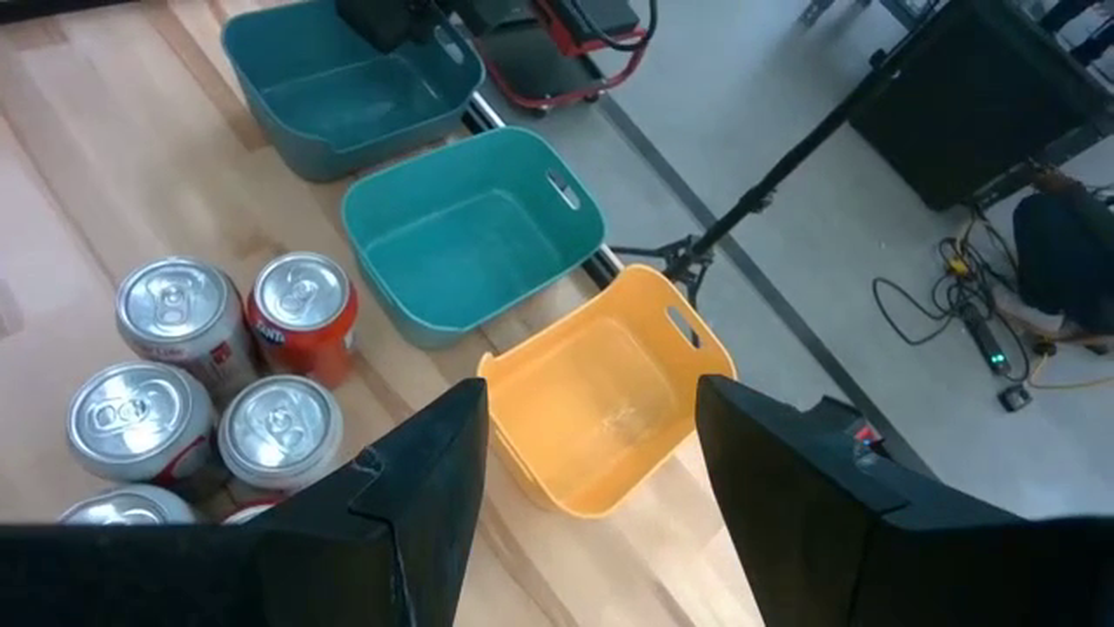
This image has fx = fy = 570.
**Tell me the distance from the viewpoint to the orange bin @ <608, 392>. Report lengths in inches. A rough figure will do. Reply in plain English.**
The z-distance from the camera to the orange bin @ <608, 392> is 20 inches.

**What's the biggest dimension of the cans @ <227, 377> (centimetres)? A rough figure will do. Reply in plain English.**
Measured along its longest side, the cans @ <227, 377> is about 9 centimetres.

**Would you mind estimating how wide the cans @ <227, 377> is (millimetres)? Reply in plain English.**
The span of the cans @ <227, 377> from edge to edge is 59 millimetres.

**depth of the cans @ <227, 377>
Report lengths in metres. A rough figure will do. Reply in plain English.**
The estimated depth of the cans @ <227, 377> from the camera is 0.36 metres.

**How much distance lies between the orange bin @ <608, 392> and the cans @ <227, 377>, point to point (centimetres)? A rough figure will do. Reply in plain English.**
Between the orange bin @ <608, 392> and the cans @ <227, 377>, the distance is 31 centimetres.

